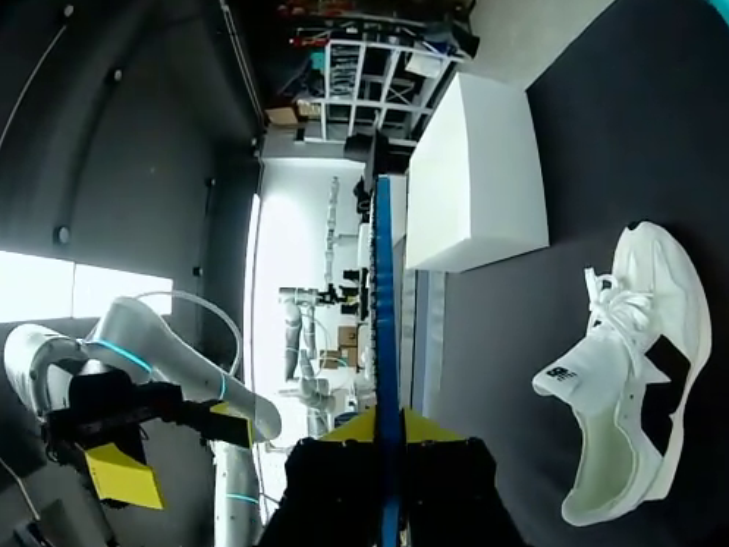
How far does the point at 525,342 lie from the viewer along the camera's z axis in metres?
0.458

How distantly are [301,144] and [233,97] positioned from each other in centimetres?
150.6

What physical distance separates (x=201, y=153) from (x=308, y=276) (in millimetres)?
2583

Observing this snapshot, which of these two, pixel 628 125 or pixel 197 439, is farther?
pixel 197 439

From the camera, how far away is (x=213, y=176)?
4.514 meters

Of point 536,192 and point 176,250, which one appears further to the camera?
point 176,250

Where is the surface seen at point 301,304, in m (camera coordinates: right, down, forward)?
(-0.349, 0.166, 1.670)

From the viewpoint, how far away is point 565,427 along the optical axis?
1.058 ft

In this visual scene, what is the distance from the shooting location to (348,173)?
4645 mm

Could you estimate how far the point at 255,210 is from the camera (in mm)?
4593

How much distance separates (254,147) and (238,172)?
498 millimetres

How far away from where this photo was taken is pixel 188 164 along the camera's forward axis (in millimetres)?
3710

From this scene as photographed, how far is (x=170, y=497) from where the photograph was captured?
264.5 centimetres

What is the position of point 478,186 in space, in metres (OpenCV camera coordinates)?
(0.158, -0.124, 0.401)

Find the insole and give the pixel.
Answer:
(386, 361)

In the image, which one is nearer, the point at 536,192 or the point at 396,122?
the point at 536,192

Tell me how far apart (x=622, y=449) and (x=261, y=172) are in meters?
5.220

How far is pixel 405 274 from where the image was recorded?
56.10 inches
